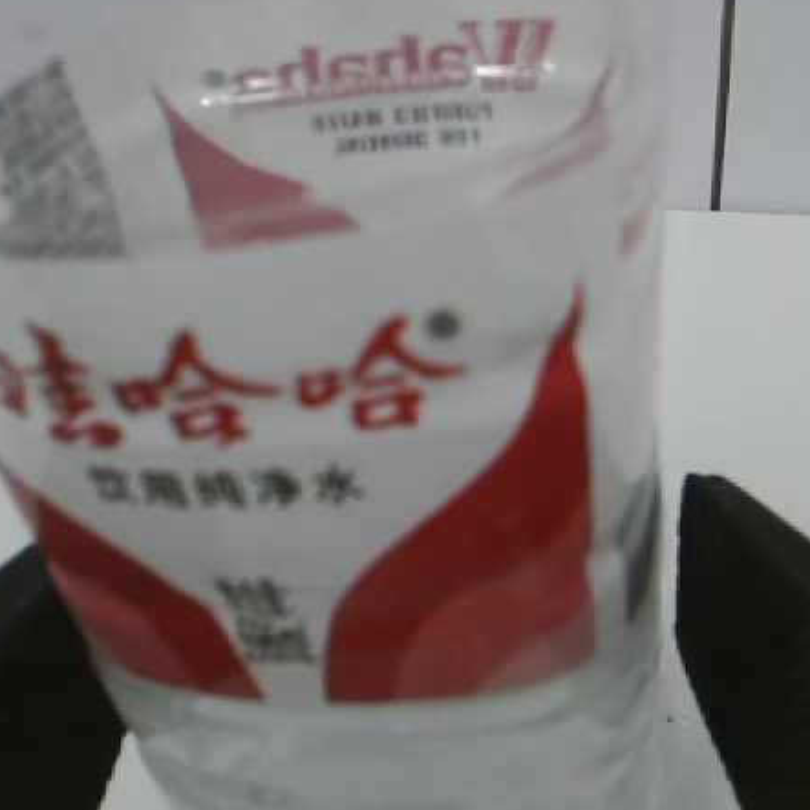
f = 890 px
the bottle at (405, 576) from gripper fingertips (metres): 0.054
